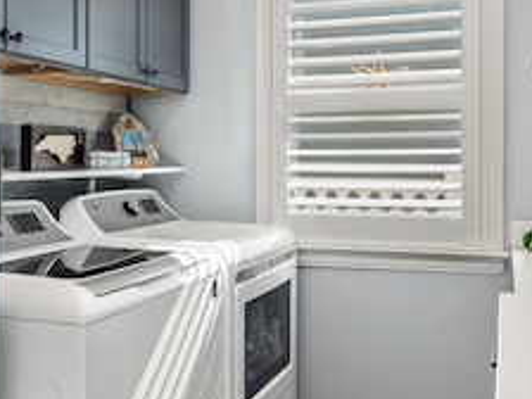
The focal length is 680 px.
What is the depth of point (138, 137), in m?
3.07
